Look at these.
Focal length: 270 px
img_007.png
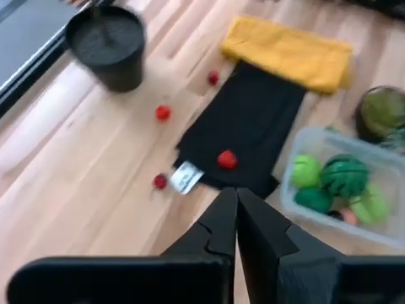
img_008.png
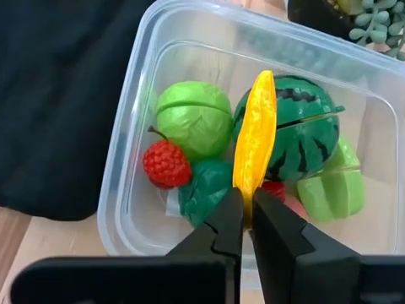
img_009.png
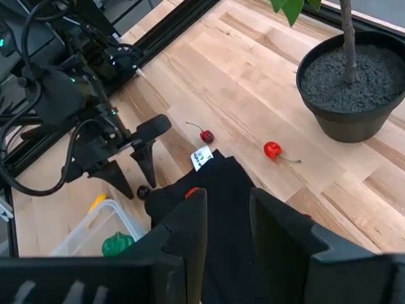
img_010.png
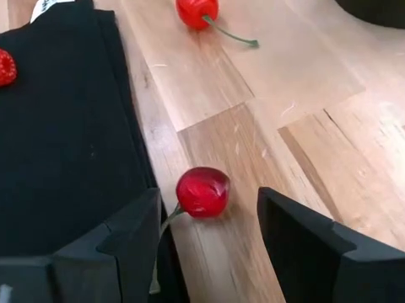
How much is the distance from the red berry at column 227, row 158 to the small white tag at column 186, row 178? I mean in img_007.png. about 7.1 cm
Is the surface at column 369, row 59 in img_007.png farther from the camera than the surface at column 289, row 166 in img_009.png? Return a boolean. true
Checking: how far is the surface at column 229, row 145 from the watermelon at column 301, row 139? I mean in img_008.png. about 4.8 cm
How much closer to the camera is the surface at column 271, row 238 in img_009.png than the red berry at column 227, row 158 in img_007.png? 34.1 cm
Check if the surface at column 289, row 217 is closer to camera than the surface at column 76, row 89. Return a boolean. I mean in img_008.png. true
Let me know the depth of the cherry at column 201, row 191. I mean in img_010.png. about 10.8 cm
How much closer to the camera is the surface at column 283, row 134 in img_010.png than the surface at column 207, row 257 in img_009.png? 23.8 cm
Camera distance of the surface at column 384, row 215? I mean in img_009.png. about 31.3 cm
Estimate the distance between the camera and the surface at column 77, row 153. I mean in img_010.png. about 13.1 cm
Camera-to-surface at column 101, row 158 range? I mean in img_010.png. about 12.8 cm
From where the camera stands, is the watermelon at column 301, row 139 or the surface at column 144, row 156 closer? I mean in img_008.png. the watermelon at column 301, row 139
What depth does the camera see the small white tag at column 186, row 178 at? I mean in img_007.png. about 42.5 cm
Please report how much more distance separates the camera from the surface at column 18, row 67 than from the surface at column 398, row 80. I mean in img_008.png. about 3.0 cm
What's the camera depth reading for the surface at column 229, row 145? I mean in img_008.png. about 16.9 cm
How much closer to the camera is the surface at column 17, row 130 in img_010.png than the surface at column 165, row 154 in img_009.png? 36.0 cm
